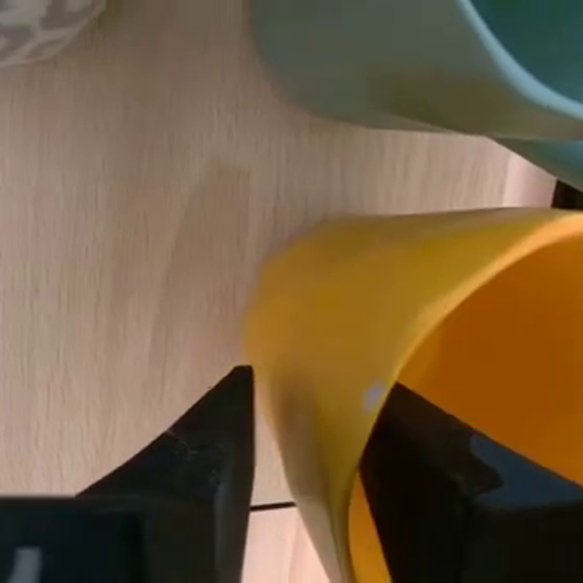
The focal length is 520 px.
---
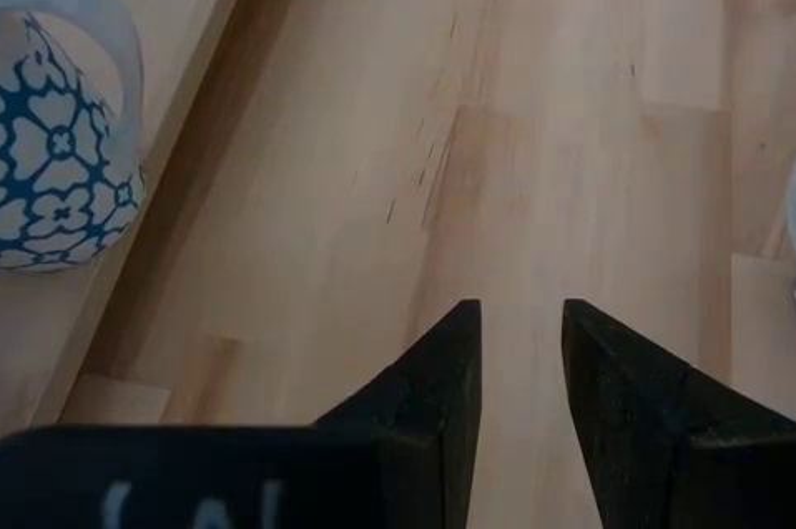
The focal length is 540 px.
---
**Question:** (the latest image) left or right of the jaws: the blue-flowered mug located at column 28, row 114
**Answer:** Left

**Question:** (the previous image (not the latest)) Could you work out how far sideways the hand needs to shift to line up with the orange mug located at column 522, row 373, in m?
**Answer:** 0.061 m to the right

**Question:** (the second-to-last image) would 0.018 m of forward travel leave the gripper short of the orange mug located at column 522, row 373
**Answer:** Yes

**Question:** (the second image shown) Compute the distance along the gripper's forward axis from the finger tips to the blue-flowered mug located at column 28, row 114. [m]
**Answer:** Around 0.065 m

